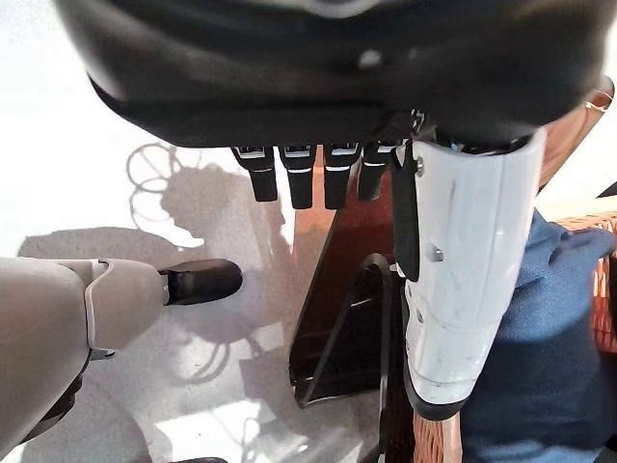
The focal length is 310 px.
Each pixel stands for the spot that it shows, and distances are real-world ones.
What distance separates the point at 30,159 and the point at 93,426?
359mm

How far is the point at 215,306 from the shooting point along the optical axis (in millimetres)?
465

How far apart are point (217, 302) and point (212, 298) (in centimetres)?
3.1

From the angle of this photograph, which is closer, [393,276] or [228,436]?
[393,276]

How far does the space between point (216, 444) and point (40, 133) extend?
1.625ft

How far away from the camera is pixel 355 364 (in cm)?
39.6

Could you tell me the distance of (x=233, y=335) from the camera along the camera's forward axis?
1.543ft

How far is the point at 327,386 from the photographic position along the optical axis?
405 mm

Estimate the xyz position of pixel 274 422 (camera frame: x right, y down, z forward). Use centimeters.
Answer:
(-6.7, 30.2, 48.0)

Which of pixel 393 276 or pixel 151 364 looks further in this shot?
pixel 151 364

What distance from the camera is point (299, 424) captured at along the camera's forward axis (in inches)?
19.37

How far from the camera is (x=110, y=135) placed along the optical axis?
1.423 ft

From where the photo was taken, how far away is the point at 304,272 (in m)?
0.522

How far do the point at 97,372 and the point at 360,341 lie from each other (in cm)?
34.7

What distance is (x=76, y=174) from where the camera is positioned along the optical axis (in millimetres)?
417

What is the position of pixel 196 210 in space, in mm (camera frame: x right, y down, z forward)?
(-184, -26, 467)

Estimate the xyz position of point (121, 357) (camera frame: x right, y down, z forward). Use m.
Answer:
(-0.264, 0.175, 0.415)

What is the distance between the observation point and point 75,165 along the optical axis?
417mm

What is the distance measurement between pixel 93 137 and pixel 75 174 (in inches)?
2.22

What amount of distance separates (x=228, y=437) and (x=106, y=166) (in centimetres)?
42.9
